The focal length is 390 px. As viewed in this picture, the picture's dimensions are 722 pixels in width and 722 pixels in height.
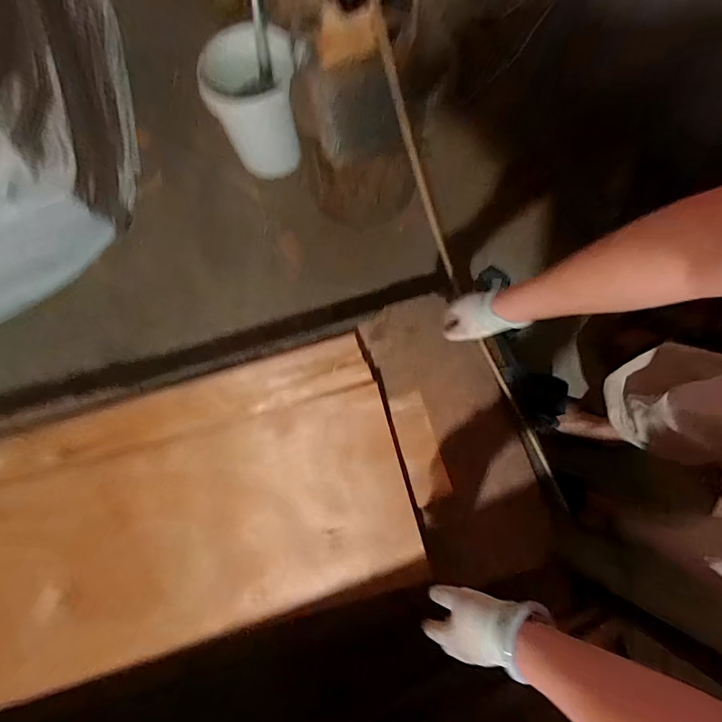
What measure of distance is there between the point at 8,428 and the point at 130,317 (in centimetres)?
39.7

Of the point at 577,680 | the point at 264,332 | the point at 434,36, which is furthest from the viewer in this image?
the point at 434,36

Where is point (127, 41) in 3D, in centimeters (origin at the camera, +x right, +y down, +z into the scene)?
(-108.7, -149.2, 179.9)

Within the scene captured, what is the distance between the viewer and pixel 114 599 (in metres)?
0.674

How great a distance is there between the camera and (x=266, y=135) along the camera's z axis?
102.0 cm

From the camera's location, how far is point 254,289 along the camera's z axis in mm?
1169

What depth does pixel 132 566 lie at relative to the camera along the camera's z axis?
27.22 inches

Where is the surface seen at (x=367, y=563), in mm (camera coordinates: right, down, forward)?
(12, 361, 688)

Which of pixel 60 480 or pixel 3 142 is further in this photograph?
pixel 3 142

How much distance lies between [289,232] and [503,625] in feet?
3.337

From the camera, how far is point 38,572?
715 mm

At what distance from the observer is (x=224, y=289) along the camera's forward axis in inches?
45.37

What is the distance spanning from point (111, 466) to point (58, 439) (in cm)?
13.5

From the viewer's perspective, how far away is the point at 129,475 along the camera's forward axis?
0.751 metres

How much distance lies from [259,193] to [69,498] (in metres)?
0.900

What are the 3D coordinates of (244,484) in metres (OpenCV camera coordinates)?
(-0.222, 0.235, 0.736)

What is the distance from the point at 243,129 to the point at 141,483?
34.99 inches

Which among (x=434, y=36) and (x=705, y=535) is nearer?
(x=705, y=535)

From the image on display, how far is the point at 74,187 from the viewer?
0.967m

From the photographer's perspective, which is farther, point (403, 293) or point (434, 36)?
point (434, 36)

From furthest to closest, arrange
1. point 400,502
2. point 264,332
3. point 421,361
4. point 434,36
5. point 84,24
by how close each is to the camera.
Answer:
point 84,24 > point 434,36 > point 264,332 > point 421,361 > point 400,502

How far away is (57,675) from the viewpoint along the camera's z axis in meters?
0.652

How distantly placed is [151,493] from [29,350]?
655mm
